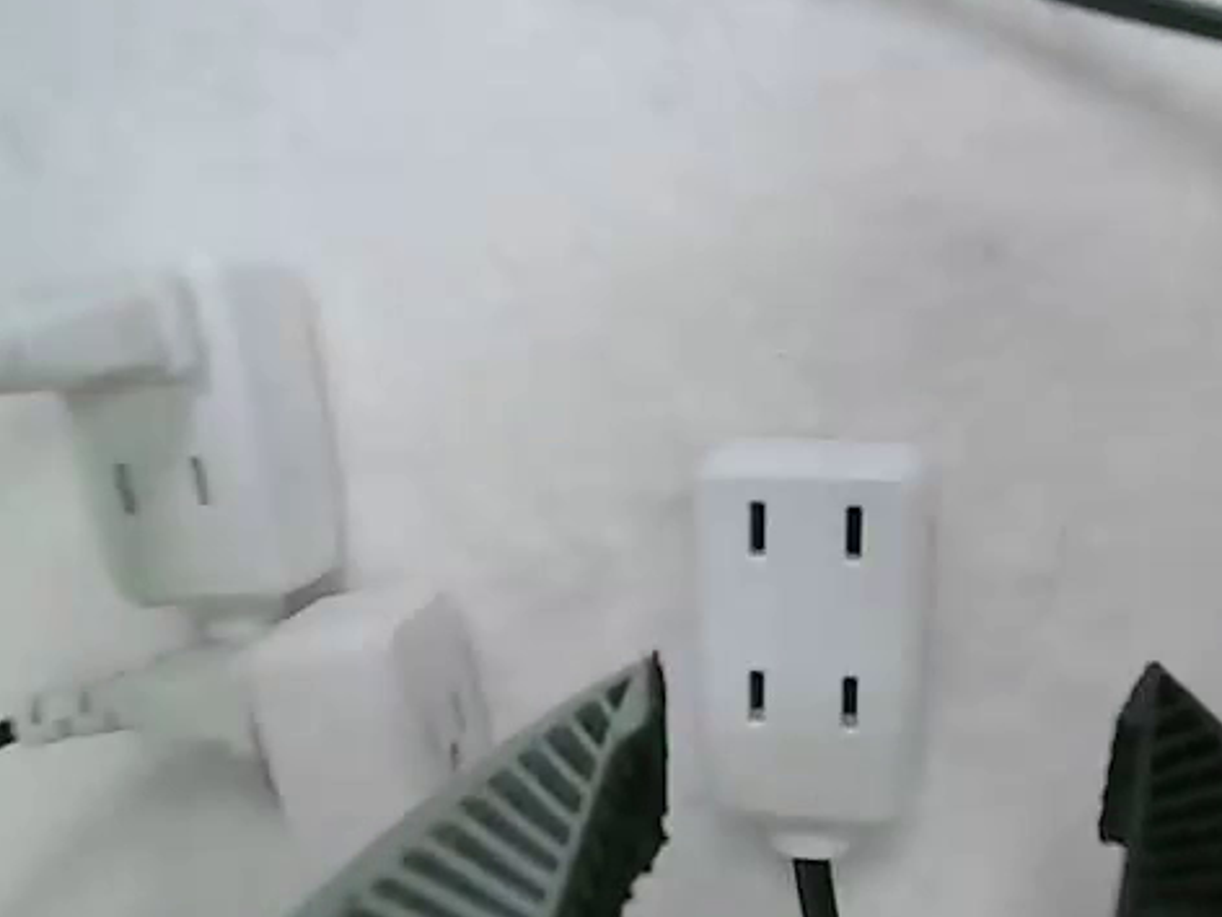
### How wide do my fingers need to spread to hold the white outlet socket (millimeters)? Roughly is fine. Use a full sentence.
The width of the white outlet socket is 27 millimetres.

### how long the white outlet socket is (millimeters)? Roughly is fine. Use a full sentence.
The span of the white outlet socket along its longest direction is 54 millimetres.

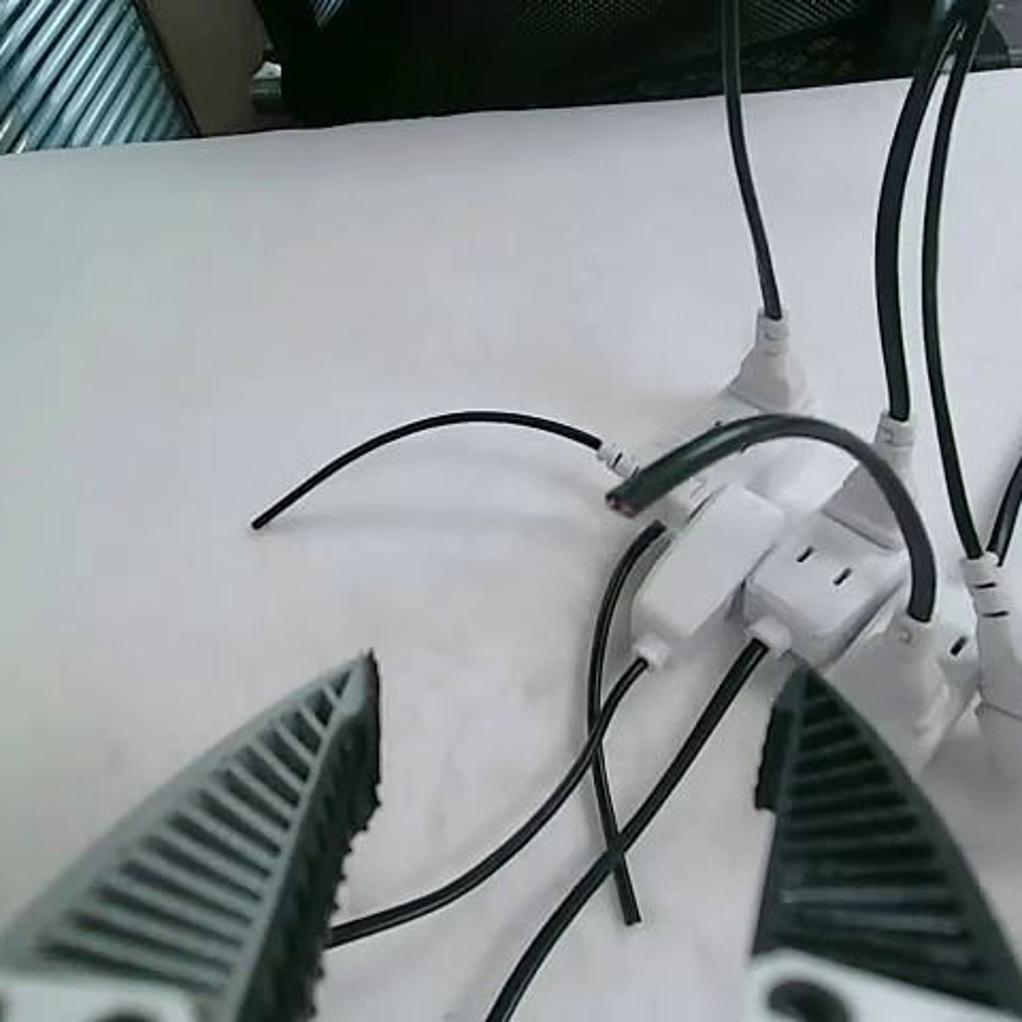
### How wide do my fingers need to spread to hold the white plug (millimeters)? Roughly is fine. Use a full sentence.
The width of the white plug is 19 millimetres.

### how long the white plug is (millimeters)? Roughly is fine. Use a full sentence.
The span of the white plug along its longest direction is 53 millimetres.

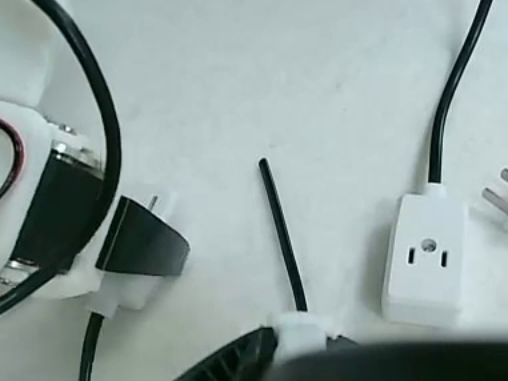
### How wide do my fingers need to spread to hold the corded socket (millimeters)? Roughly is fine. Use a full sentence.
The width of the corded socket is 26 millimetres.

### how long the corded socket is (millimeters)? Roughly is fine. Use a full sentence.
The span of the corded socket along its longest direction is 51 millimetres.

